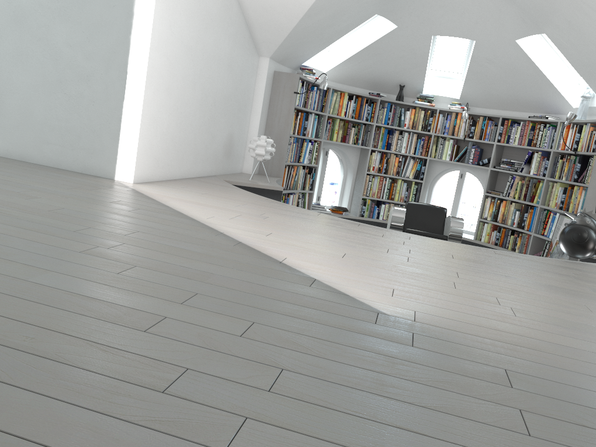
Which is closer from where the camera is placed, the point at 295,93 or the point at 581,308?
the point at 581,308

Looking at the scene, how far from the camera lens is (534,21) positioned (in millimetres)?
5974

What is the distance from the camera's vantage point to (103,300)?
63.4 inches

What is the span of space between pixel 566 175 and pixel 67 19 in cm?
598

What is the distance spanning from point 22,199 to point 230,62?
3.23 metres

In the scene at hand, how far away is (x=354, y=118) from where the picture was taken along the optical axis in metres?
7.90

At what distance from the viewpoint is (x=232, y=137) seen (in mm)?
6090

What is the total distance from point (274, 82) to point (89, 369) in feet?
19.4

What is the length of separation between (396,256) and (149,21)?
2.61 m

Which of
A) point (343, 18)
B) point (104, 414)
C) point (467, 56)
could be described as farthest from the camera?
point (467, 56)

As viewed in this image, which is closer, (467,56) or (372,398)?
(372,398)

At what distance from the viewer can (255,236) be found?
294 cm

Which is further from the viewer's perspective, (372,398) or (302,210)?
(302,210)

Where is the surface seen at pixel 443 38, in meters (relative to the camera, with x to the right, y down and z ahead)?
(5.68, -6.64, 20.17)

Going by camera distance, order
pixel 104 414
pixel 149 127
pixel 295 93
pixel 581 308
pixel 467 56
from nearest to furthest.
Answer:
pixel 104 414 < pixel 581 308 < pixel 149 127 < pixel 295 93 < pixel 467 56

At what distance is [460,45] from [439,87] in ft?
43.8

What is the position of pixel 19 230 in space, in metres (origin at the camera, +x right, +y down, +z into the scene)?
(-1.21, 0.10, 2.24)

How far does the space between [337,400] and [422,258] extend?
1996 millimetres

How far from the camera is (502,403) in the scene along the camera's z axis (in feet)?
4.49

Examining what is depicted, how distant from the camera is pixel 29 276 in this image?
171cm

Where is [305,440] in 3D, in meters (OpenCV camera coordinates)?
(0.01, 0.47, 1.05)

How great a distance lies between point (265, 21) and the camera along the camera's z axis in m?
5.74

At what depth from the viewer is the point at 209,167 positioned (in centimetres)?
561
